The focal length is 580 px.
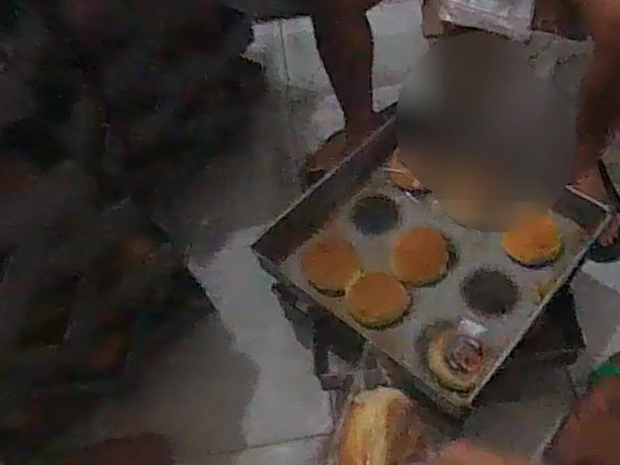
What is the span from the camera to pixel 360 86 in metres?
1.155

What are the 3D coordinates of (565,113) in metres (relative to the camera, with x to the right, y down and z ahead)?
(0.452, -0.210, 0.995)

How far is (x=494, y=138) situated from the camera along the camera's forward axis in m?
1.075

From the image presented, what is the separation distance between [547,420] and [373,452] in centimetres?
54.7

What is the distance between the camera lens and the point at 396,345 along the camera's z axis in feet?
2.805

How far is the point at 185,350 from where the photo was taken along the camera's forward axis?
40.91 inches

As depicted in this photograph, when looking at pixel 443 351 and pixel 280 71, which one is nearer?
pixel 443 351

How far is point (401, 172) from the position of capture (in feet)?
3.346

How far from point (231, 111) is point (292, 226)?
373 mm

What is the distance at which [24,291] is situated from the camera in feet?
2.805

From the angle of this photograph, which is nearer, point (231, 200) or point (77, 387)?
point (77, 387)

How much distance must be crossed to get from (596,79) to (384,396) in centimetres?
78.1

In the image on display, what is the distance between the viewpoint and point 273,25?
4.964 feet

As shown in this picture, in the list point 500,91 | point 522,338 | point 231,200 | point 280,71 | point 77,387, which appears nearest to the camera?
point 522,338

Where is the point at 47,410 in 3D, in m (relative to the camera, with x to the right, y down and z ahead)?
(-0.396, 0.271, 0.927)

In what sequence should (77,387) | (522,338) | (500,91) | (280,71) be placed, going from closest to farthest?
(522,338), (77,387), (500,91), (280,71)

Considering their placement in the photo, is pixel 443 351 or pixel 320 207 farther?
pixel 320 207

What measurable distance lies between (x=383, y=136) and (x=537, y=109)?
0.283m

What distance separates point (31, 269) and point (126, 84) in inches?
13.78

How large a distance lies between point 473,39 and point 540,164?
0.846 ft

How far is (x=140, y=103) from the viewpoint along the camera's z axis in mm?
1042

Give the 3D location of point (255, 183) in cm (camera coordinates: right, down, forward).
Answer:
(-11.7, -10.7, 130.0)

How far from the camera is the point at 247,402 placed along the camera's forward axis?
105.0 cm
